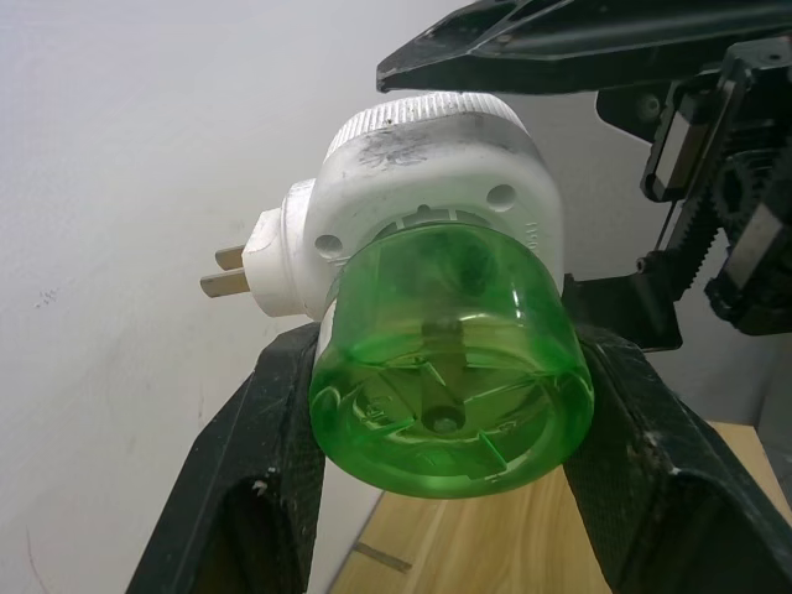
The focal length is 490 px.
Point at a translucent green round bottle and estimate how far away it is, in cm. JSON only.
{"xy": [452, 383], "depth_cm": 6.7}
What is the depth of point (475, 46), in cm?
8.2
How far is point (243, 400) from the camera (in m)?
0.070
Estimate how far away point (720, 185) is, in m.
0.103
